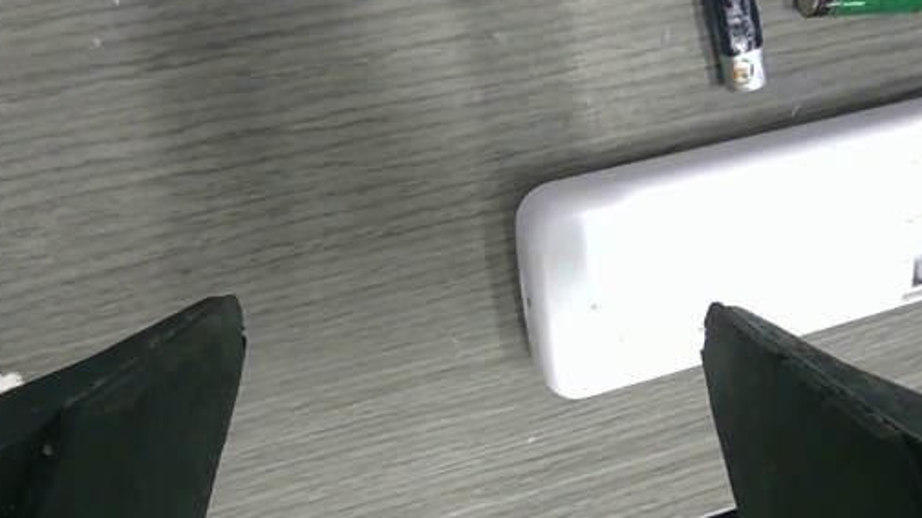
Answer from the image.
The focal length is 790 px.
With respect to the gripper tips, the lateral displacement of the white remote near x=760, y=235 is 7cm to the right.
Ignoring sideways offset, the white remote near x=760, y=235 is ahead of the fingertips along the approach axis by 4cm.
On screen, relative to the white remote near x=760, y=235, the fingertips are lower.
